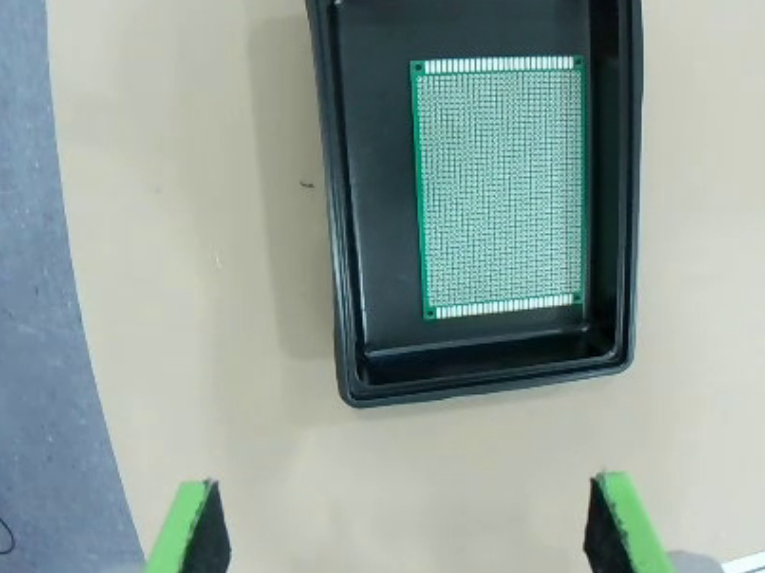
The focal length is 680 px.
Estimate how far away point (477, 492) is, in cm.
36.0
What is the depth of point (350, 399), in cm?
29.5
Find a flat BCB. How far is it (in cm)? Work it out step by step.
Pixel: (498, 188)
Edge pixels: (496, 57), (507, 312)
Size in the image = sqrt((507 - 496)**2 + (312 - 57)**2) = 255 px
Real size ~ 12.0 cm
Distance from the camera = focal length * real size / size in the image = 680 * 12.0 / 255 = 32.0 cm
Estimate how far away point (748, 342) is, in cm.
35.7
